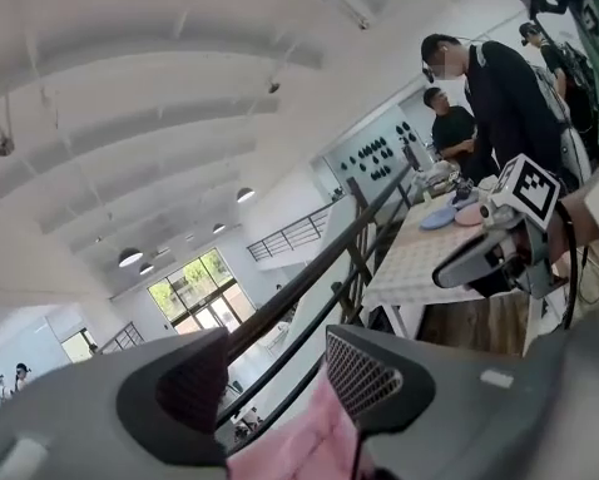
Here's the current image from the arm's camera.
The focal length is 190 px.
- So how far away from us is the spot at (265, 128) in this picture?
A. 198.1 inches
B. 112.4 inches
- A. 198.1 inches
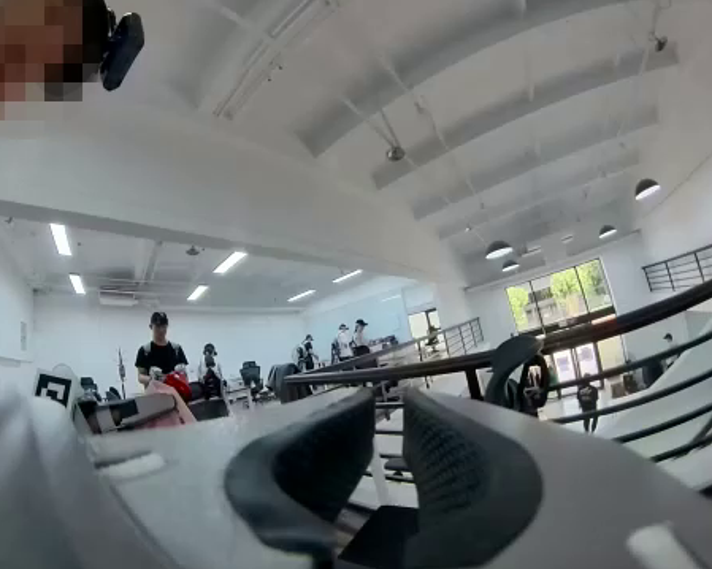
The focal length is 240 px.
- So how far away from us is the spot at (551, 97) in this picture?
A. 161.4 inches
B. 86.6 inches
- B. 86.6 inches
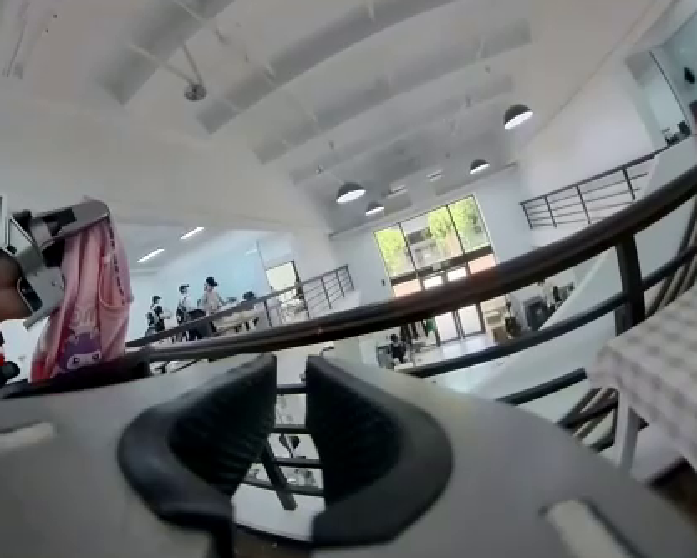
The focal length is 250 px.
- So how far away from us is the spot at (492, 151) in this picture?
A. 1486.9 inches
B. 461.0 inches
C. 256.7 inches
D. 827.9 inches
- C. 256.7 inches
